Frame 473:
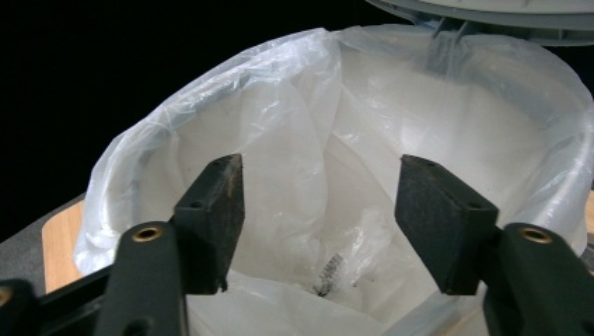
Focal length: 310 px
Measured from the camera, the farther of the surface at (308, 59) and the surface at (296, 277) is the surface at (296, 277).
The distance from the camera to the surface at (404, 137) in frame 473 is 22.5 centimeters.
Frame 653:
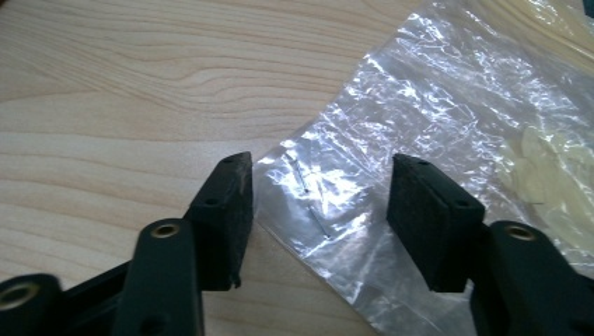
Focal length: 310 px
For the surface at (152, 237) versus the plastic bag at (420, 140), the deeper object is the plastic bag at (420, 140).
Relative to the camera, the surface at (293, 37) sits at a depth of 14.8 centimeters.
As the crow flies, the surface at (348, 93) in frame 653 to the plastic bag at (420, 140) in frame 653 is 3.7 centimeters.
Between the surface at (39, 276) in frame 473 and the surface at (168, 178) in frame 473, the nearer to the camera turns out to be the surface at (168, 178) in frame 473.
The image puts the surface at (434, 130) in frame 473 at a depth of 20.4 centimeters.
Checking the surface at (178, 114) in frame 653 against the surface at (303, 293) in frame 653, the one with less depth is the surface at (303, 293) in frame 653.
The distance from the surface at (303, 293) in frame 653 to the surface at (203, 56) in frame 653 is 11.2 centimeters.
